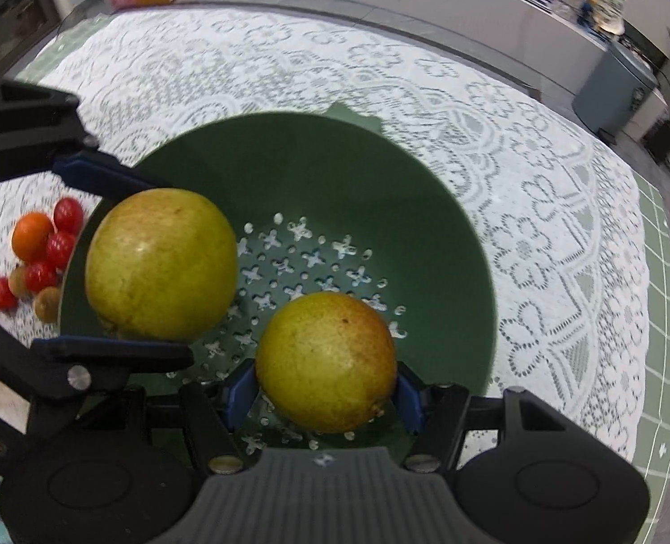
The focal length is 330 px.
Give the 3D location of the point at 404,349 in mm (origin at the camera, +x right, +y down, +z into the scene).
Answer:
(40, 44, 185)

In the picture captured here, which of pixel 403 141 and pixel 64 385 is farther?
pixel 403 141

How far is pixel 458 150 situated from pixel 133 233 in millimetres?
269

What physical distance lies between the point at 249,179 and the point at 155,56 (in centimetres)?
31.7

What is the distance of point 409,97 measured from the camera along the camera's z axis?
300mm

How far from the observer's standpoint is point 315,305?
128 millimetres

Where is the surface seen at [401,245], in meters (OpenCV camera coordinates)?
(0.038, -0.015, 0.188)

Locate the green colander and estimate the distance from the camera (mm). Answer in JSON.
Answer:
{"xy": [420, 202], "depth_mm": 165}

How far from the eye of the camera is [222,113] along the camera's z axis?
27.4 centimetres

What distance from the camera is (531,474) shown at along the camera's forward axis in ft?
0.15

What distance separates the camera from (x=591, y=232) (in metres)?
0.26

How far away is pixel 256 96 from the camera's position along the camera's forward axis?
0.28 metres

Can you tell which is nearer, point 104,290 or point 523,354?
point 104,290

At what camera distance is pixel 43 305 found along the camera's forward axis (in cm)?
17.1

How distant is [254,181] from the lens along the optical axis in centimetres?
19.3

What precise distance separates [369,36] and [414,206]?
1.057 ft

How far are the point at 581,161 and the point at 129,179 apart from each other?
1.385ft

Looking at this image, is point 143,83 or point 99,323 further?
point 143,83

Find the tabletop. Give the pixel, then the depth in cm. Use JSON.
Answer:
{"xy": [554, 211], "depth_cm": 26.0}
